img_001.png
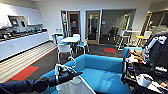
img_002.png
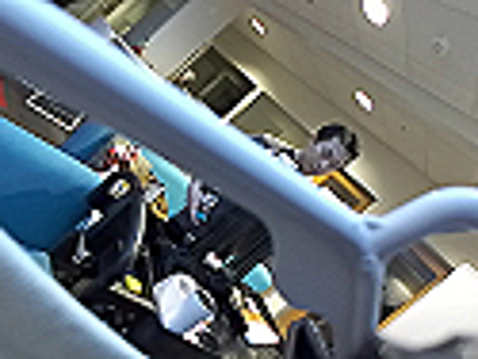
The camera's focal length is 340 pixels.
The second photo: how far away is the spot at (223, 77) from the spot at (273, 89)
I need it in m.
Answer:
0.57 m
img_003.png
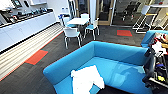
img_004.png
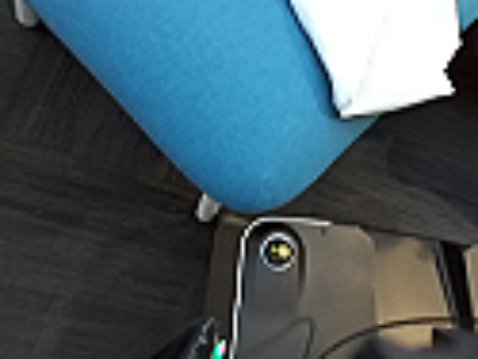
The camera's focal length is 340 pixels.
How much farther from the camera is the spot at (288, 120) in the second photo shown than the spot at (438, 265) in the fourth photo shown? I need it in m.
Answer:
3.21 m
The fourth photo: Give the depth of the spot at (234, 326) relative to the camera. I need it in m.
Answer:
0.47 m
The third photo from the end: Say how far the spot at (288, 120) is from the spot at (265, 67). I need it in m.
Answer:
0.65 m
